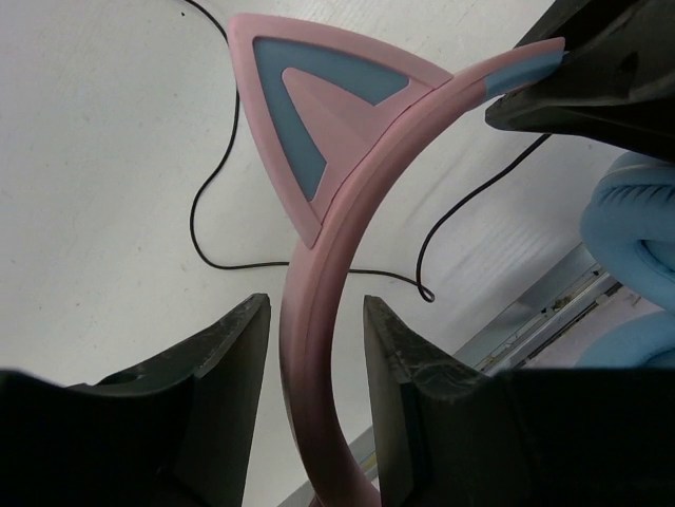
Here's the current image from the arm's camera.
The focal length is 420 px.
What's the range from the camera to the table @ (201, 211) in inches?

13.2 inches

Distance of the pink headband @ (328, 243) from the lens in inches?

3.9 inches

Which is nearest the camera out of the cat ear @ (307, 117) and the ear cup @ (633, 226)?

The cat ear

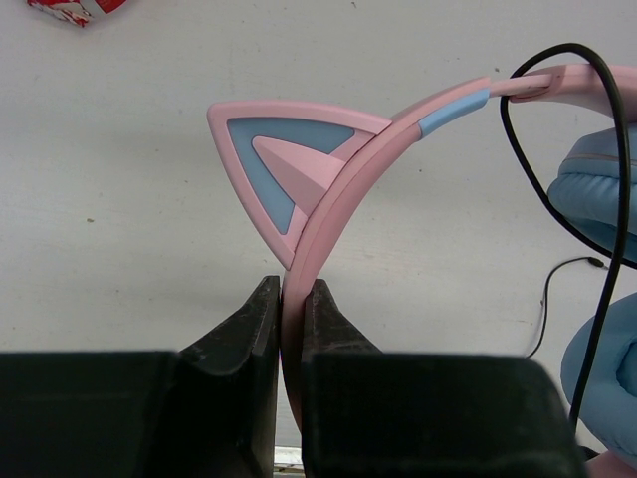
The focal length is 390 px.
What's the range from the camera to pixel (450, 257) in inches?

18.2 inches

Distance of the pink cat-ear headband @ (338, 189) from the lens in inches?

4.4 inches

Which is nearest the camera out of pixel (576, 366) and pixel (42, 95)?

Pixel (576, 366)

